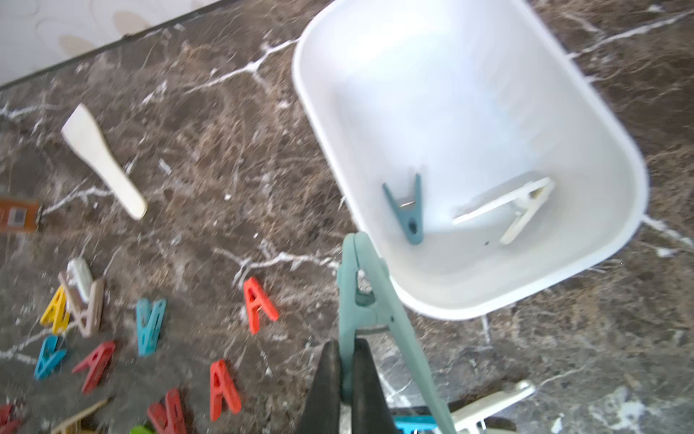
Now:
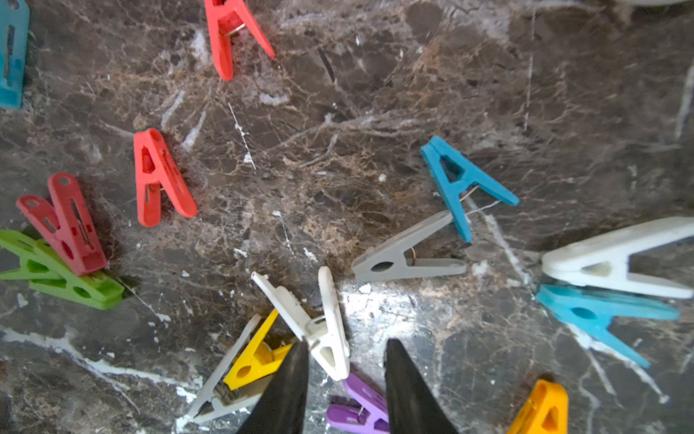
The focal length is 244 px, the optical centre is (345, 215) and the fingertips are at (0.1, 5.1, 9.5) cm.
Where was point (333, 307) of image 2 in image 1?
out of view
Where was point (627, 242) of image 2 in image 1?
[476, 413]
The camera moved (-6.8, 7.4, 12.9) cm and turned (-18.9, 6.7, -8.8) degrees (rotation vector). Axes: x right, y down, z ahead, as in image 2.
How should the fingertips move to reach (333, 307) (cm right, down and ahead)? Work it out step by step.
In image 1: out of view, so can't triangulate
Depth by eye ≈ 13.3 cm
Right of the camera ≈ -0.6 cm
Down from the camera ≈ 4.7 cm
Offset = (right, down, depth) - fingertips = (-0.6, 4.7, 13.3) - (0.1, 5.1, 9.5) = (-0.7, -0.4, 3.8) cm
If I closed now, would that point be between the fingertips? no
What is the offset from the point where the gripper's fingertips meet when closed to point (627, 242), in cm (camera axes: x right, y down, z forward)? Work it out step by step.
In image 1: (476, 413)
Lens distortion: small
With the camera's turn undone = (476, 413) rotated by (18.9, -6.7, 8.8) degrees = (403, 311)
Disparity in x = 403 - 627 = -224 px
Pixels from centre = 403 - 345 = 58 px
Depth = (focal length · move right - pixels from centre · move ahead) / disparity = (244 · (-6.8) - 58 · 12.9) / (-224) = (-1659.2 - 748.2) / (-224) = -2407.4 / (-224) = 10.7 cm
Right of the camera ≈ 12.5 cm
Down from the camera ≈ 1.1 cm
Offset = (right, down, depth) - fingertips = (12.5, 1.1, 10.7) - (0.1, 5.1, 9.5) = (12.4, -4.0, 1.2) cm
If I closed now, would that point be between the fingertips? no
